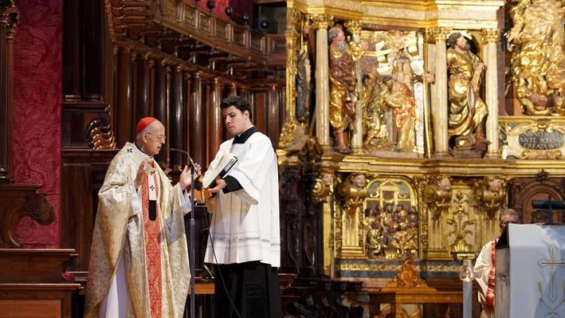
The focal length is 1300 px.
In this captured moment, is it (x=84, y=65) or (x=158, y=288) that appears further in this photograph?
(x=84, y=65)

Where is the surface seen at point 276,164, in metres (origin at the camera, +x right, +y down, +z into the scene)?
(-0.05, 0.04, 9.35)

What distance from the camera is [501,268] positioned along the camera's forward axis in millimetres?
8827

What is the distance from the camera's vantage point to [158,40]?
50.9 feet

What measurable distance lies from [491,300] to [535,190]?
667 centimetres

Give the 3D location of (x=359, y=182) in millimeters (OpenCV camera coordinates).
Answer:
(1035, 313, 17602)

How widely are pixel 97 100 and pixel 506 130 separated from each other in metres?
8.11

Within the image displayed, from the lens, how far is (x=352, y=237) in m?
17.8

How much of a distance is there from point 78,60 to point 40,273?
3969 millimetres

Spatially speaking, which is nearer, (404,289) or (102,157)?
(102,157)

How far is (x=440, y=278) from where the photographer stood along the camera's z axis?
711 inches

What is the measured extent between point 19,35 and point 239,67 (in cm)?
528

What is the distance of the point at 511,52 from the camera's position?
1914 cm

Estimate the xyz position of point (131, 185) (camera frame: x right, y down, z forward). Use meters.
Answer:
(-1.05, 0.18, 9.06)

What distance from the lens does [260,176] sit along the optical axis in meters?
8.97

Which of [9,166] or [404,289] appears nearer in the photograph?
[9,166]

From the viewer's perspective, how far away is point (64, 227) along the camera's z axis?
12080 mm

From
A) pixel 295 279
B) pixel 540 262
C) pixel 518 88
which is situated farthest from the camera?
pixel 518 88

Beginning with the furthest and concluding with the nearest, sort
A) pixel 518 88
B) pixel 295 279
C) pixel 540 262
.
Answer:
pixel 518 88 > pixel 295 279 > pixel 540 262

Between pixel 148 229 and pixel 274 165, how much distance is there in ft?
3.26

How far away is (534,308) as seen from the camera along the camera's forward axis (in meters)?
8.50

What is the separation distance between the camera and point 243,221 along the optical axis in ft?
29.4

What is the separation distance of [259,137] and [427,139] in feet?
31.7
